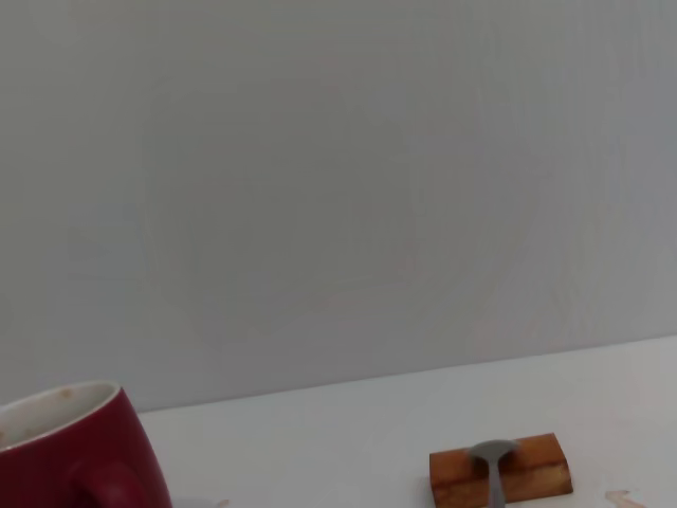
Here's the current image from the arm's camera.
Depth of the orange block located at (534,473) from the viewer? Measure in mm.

285mm

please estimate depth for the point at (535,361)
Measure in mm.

450mm

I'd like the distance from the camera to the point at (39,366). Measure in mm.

556mm

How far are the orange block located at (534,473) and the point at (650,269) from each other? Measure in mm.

208mm

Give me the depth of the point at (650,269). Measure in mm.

431mm

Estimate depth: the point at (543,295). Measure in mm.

448mm

